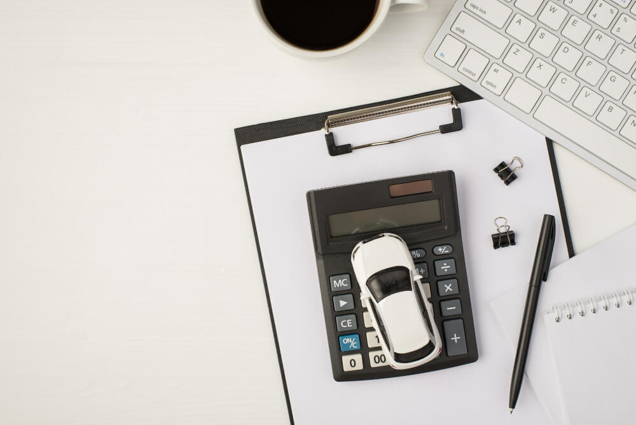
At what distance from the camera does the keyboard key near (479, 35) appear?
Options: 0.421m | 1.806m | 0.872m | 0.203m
0.421m

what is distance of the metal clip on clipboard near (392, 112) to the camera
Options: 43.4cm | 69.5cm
43.4cm

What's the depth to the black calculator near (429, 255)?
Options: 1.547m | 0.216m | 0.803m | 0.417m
0.417m

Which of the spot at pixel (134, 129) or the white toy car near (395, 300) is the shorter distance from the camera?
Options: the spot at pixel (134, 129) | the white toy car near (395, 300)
the white toy car near (395, 300)

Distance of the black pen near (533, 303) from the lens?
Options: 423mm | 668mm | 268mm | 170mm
423mm

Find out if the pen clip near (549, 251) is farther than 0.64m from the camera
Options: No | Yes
No

